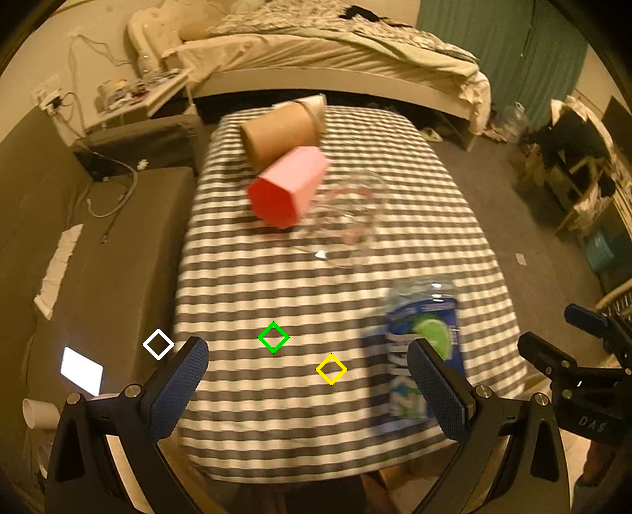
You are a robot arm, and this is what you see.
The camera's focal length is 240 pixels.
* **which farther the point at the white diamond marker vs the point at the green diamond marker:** point at the white diamond marker
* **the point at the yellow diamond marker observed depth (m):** 0.203
